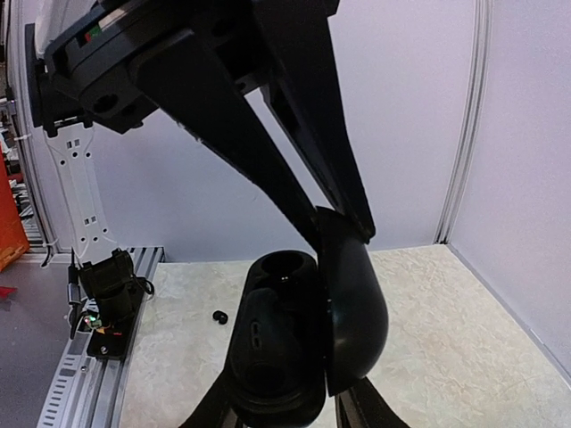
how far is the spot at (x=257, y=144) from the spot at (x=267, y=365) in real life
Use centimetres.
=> Approximately 5 cm.
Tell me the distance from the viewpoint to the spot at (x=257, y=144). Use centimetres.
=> Close to 8 cm.
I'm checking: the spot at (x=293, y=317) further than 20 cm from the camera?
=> No.
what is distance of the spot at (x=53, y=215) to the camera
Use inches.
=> About 23 in from the camera.
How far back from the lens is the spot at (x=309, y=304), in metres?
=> I'd estimate 0.08 m.
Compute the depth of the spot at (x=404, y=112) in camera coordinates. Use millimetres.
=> 607 mm from the camera.
